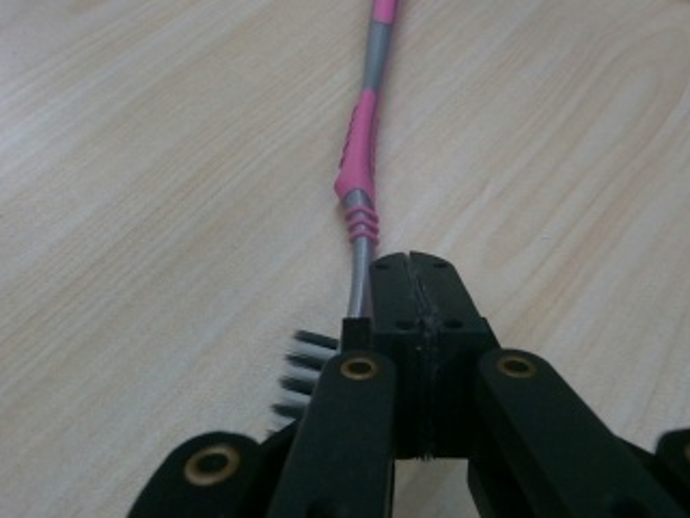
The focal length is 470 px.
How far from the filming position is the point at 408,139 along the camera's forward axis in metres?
0.148

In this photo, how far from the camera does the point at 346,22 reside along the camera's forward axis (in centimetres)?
17.2

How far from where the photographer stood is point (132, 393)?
116 mm

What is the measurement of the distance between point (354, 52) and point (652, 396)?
0.140 meters

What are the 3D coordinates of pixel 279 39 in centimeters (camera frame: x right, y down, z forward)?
(-2.3, -7.9, 17.0)

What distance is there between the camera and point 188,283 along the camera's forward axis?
0.129 metres

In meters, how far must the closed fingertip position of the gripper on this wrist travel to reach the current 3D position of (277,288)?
0.037

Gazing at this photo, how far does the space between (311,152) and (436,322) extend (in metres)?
0.086

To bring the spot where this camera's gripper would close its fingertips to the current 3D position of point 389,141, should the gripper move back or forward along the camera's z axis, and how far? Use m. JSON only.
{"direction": "forward", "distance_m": 0.035}

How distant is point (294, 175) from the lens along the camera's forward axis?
14.3cm

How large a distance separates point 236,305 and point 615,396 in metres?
0.099

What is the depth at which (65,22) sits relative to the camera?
0.178 meters

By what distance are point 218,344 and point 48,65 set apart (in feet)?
0.405

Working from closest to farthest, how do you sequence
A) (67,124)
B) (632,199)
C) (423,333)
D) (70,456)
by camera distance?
1. (423,333)
2. (70,456)
3. (632,199)
4. (67,124)

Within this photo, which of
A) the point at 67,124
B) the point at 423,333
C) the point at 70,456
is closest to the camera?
the point at 423,333

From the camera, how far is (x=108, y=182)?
0.145 meters

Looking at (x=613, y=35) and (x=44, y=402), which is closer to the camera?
(x=44, y=402)

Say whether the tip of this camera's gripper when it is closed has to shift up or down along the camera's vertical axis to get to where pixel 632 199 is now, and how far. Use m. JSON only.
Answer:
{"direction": "up", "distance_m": 0.025}

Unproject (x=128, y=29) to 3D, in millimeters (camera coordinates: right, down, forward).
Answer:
(-79, -84, 175)

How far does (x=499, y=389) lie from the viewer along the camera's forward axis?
0.213ft

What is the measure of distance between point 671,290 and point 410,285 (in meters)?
0.083

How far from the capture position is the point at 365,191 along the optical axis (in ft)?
0.440

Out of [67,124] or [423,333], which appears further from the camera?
[67,124]

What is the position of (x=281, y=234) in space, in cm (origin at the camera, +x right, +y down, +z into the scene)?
(-1.8, -0.7, 13.4)

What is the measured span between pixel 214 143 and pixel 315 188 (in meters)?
0.037

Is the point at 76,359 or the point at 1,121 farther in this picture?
the point at 1,121

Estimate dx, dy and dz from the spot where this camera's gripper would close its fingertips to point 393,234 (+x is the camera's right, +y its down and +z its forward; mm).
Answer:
(-2, -15, 20)
